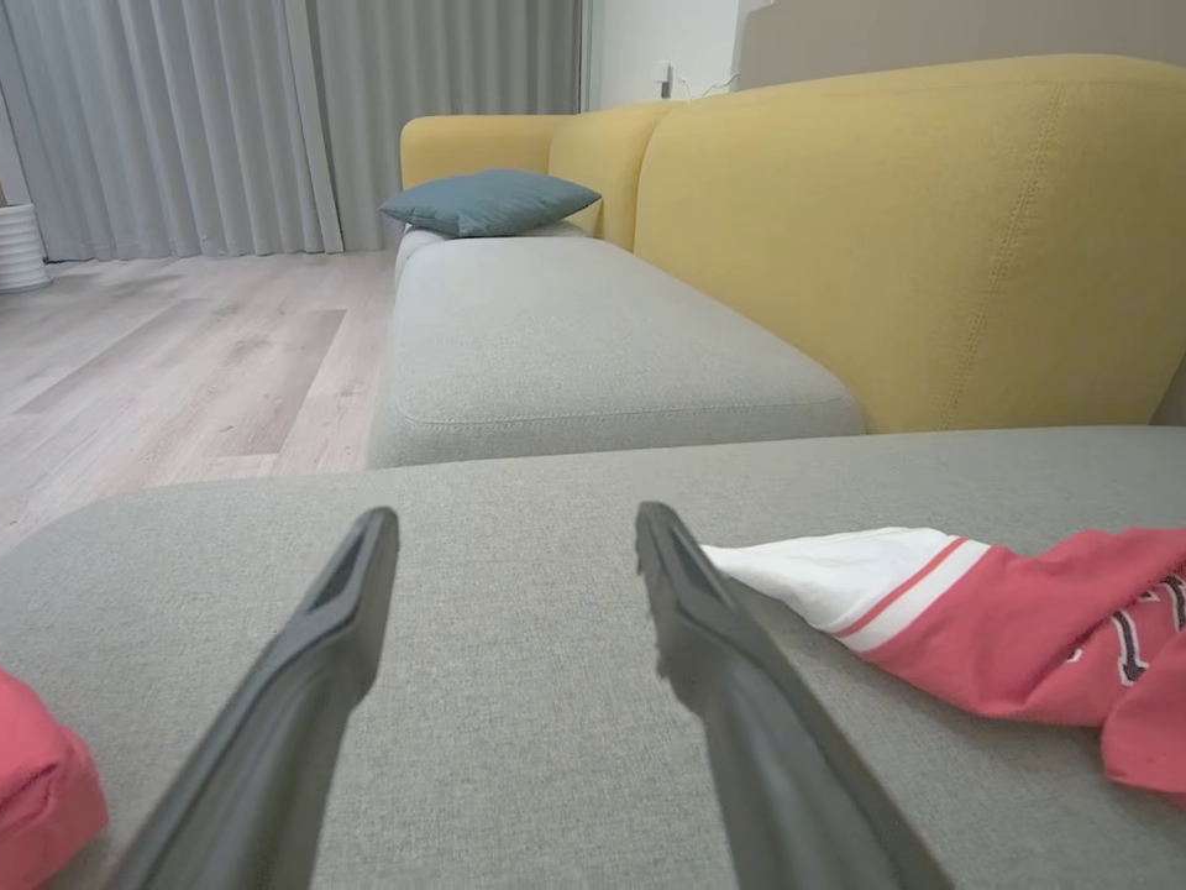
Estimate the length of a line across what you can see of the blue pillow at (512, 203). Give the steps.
Real span ≈ 62.4 cm
Edges: (383, 203), (592, 203)
Span in pixels = 592 − 383 = 209 px
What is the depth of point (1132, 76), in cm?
51.1
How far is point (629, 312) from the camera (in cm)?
87.8
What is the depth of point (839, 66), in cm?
121.3
